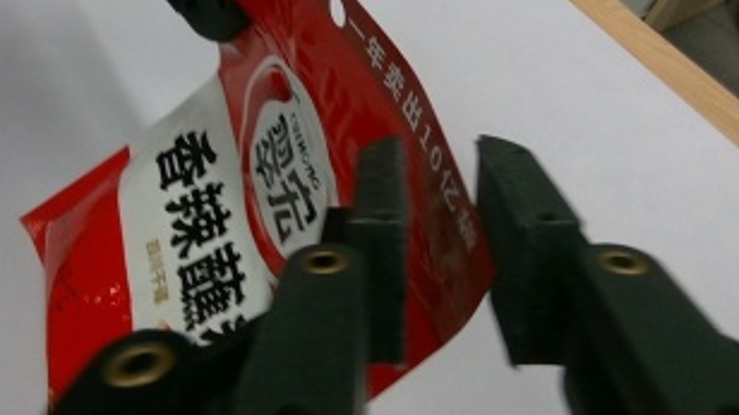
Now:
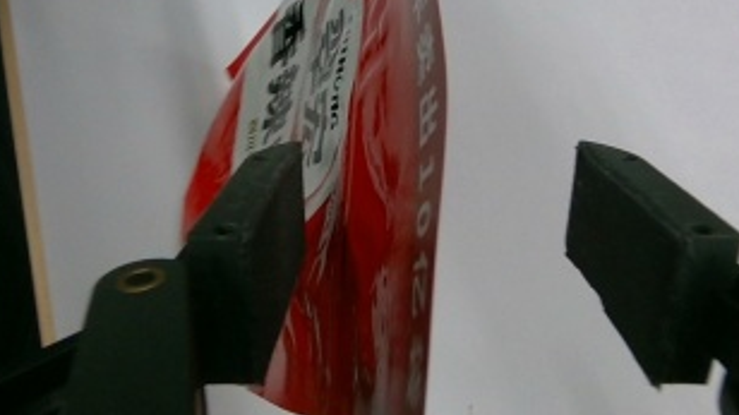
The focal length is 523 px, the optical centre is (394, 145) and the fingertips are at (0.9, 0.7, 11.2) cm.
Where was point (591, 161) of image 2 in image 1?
[483, 155]
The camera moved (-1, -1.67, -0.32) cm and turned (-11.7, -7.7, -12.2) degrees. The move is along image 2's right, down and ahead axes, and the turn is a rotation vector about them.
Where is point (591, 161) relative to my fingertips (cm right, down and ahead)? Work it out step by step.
Match in image 1: (483, 155)
Lens distortion: small
With the camera's turn undone = (483, 155) rotated by (11.7, 7.7, 12.2) degrees = (566, 74)
Disparity in y = 74 − 161 = -87 px
Pixels from centre = 74 − 145 = -71 px
Depth = (focal length × move down − pixels from centre × move ahead) ÷ disparity = (523 × (-1.67) − (-71) × (-0.32)) ÷ (-87) = (-873.41 − 22.72) ÷ (-87) = -896.13 ÷ (-87) = 10.3 cm
Right of the camera = (x − centre x) × depth ÷ focal length = (591 − 394) × 10.3 ÷ 523 = 3.9 cm
Down from the camera = (y − centre y) × depth ÷ focal length = (161 − 145) × 10.3 ÷ 523 = 0.3 cm
From the fingertips = (right, down, depth) − fingertips = (3.9, 0.3, 10.3) − (0.9, 0.7, 11.2) = (3.0, -0.4, -0.9) cm
If I closed now, would that point be between the fingertips? maybe
